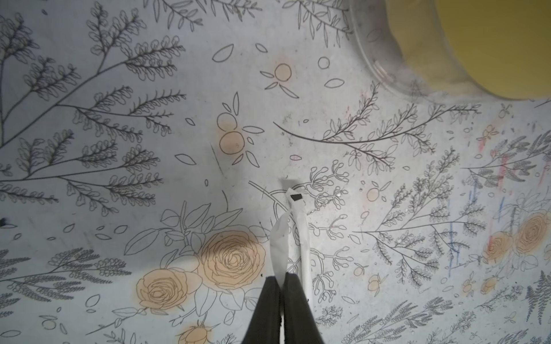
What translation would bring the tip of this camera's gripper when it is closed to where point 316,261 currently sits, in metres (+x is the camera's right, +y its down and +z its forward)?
(0.025, 0.005, 0.034)

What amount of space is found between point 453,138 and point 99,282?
22.8cm

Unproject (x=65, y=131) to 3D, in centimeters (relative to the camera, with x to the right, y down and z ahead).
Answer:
(-9.3, -1.7, 8.4)

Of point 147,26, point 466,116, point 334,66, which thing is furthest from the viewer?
point 466,116

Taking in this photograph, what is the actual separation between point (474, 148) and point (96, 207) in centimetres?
23.3

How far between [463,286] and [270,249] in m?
0.183

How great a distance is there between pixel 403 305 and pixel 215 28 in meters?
0.220

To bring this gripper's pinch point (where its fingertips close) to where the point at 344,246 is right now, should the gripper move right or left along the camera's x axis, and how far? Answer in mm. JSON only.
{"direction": "right", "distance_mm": 44}

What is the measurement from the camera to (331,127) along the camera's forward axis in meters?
0.110

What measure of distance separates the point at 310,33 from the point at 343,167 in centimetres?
7.0

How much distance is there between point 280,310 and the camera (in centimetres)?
7.8

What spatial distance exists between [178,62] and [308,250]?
0.114 m

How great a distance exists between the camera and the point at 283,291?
0.086 meters

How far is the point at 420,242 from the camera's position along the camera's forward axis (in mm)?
147

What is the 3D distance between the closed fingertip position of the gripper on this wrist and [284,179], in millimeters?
50

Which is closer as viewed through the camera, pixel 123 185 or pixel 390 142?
pixel 123 185

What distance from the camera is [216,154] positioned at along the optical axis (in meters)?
0.100

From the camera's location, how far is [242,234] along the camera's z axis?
11.3cm

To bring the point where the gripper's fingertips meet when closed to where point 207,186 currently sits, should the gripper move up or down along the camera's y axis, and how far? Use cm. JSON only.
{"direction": "up", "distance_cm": 4.4}

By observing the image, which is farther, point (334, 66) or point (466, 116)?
point (466, 116)

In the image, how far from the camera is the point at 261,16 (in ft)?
0.296

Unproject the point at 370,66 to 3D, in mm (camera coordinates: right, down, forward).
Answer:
(50, -55, 106)

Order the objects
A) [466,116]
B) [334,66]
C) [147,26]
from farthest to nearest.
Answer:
[466,116]
[334,66]
[147,26]

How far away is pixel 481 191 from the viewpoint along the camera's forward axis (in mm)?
149

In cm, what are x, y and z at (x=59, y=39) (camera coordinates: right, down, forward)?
(-8.7, -5.0, 7.7)

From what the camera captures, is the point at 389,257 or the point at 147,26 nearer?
the point at 147,26

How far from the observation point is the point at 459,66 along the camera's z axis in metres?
0.069
